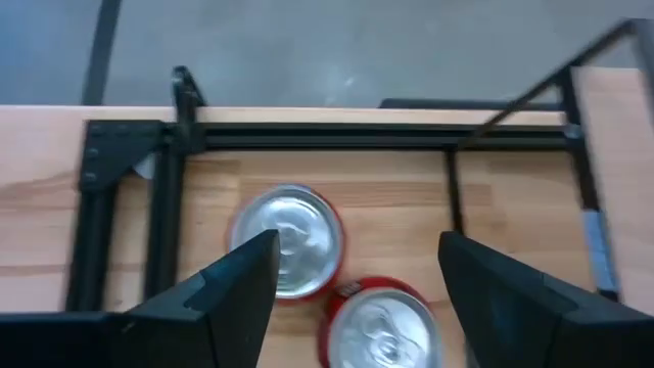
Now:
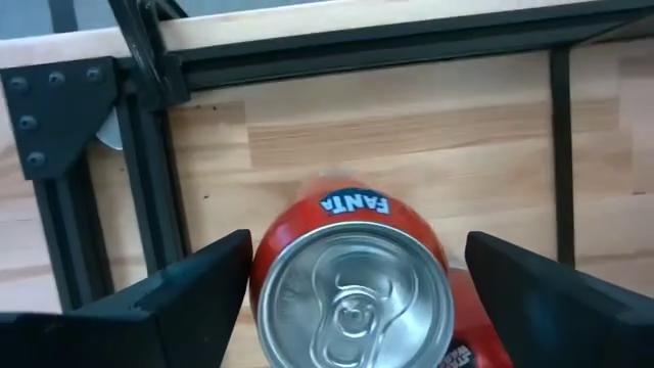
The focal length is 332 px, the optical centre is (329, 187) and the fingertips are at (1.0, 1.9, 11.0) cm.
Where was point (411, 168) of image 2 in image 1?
[349, 218]
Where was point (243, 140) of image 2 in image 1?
[235, 186]
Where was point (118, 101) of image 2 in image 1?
[156, 148]
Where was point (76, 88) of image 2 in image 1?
[133, 136]
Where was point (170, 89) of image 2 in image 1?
[194, 143]
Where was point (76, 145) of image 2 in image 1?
[118, 172]
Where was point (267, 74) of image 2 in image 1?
[260, 142]
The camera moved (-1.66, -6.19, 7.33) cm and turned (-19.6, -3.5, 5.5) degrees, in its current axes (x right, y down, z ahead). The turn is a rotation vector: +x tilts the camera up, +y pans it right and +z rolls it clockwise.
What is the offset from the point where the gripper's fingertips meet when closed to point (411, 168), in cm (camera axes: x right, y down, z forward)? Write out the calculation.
In image 1: (349, 218)
Lens distortion: small
Corrected for the turn = (349, 218) rotated by (19.6, 3.5, -5.5) degrees = (368, 99)
Disparity in y = 99 - 168 = -69 px
Pixels from centre = 99 - 187 = -88 px
Depth = (focal length * move down - pixels from centre * move ahead) / disparity = (332 * (-6.19) - (-88) * 7.33) / (-69) = (-2055.08 - (-645.04)) / (-69) = -1410.04 / (-69) = 20.4 cm
Right of the camera = (x - centre x) * depth / focal length = (411 - 329) * 20.4 / 332 = 5.0 cm
Down from the camera = (y - centre y) * depth / focal length = (168 - 187) * 20.4 / 332 = -1.2 cm
Offset = (right, down, depth) - fingertips = (5.0, -1.2, 20.4) - (1.0, 1.9, 11.0) = (4.0, -3.1, 9.4) cm
If I closed now, would that point be between the fingertips? no
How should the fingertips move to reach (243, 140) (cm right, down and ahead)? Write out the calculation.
In image 1: (235, 186)
Lens distortion: small
Corrected for the turn = (235, 186) rotated by (19.6, 3.5, -5.5) degrees = (247, 78)
Disparity in y = 78 - 140 = -62 px
Pixels from centre = 78 - 187 = -109 px
Depth = (focal length * move down - pixels from centre * move ahead) / disparity = (332 * (-6.19) - (-109) * 7.33) / (-62) = (-2055.08 - (-798.97)) / (-62) = -1256.11 / (-62) = 20.3 cm
Right of the camera = (x - centre x) * depth / focal length = (243 - 329) * 20.3 / 332 = -5.3 cm
Down from the camera = (y - centre y) * depth / focal length = (140 - 187) * 20.3 / 332 = -2.9 cm
Offset = (right, down, depth) - fingertips = (-5.3, -2.9, 20.3) - (1.0, 1.9, 11.0) = (-6.3, -4.8, 9.3) cm
If I closed now, would that point be between the fingertips? no
